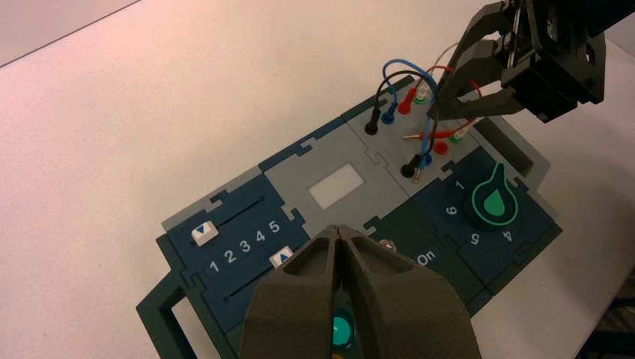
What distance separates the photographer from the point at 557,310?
1.172ft

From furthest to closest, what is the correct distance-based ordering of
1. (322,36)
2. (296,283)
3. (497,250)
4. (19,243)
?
1. (322,36)
2. (19,243)
3. (497,250)
4. (296,283)

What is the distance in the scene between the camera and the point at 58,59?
44.6 cm

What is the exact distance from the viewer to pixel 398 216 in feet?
0.984

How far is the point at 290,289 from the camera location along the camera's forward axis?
8.0cm

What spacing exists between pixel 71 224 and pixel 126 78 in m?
0.206

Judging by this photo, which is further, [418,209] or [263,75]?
[263,75]

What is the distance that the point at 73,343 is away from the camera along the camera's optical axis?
1.042 feet

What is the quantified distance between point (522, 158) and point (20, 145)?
1.903ft

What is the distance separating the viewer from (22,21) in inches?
17.66

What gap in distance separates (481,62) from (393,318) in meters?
0.218

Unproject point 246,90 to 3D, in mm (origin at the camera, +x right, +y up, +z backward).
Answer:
(-95, 125, -445)

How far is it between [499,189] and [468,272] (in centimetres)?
8.1

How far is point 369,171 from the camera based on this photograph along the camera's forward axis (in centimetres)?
31.5

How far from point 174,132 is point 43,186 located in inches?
6.23

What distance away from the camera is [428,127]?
0.333 m

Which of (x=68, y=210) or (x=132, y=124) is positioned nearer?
(x=68, y=210)

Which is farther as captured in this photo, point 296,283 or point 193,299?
point 193,299

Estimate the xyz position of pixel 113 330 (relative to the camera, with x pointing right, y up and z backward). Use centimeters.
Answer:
(-20.5, -15.2, -32.4)

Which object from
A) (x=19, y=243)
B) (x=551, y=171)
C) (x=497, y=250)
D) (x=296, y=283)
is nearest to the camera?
(x=296, y=283)

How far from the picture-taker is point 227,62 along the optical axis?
0.460m

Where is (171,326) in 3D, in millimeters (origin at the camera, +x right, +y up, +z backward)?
(-117, -118, -260)

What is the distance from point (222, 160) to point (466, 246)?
0.947ft
